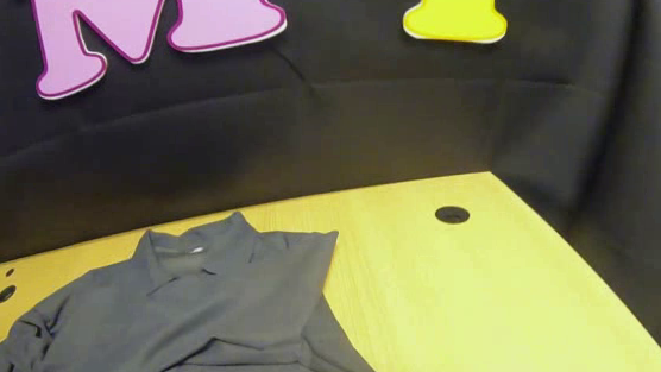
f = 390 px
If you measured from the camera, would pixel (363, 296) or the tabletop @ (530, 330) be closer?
the tabletop @ (530, 330)

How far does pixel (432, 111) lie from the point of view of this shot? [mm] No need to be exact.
566 mm

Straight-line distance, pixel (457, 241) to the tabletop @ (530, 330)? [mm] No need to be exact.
187 mm

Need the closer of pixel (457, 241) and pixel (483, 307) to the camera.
pixel (483, 307)

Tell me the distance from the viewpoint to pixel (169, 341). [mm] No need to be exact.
361 mm

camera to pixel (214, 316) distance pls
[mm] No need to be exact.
388 mm

